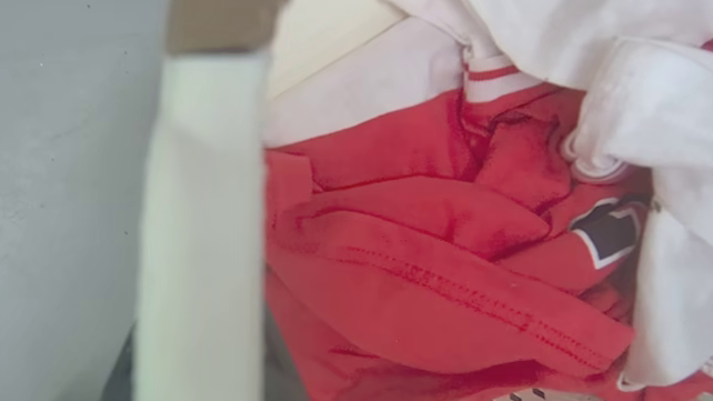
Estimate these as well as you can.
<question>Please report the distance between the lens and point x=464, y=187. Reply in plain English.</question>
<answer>The distance from the camera to point x=464, y=187 is 24.3 cm.</answer>
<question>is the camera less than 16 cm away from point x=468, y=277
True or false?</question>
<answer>False</answer>
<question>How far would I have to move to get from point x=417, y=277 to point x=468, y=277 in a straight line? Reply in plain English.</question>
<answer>A string stretched from point x=417, y=277 to point x=468, y=277 would measure 1.9 cm.</answer>
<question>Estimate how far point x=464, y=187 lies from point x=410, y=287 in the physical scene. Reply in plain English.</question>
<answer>The actual distance between point x=410, y=287 and point x=464, y=187 is close to 4.8 cm.</answer>
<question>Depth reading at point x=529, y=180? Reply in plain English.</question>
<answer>Point x=529, y=180 appears at a camera distance of 24.8 cm.</answer>
